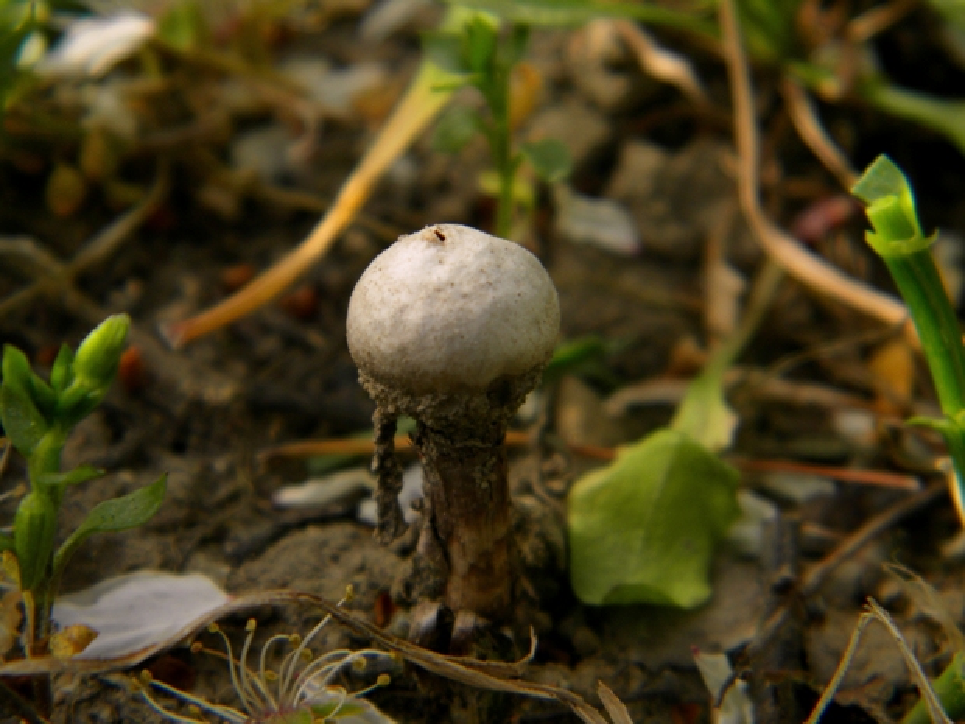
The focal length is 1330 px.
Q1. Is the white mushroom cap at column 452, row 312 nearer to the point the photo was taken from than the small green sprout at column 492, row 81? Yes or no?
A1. Yes

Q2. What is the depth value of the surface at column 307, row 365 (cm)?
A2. 9.3 cm

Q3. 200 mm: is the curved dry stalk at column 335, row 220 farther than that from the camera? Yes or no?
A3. No

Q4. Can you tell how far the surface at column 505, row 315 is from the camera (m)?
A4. 0.061 m

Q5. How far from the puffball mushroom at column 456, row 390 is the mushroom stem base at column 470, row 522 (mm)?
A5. 11 mm

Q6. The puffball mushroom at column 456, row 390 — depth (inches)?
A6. 2.4 in

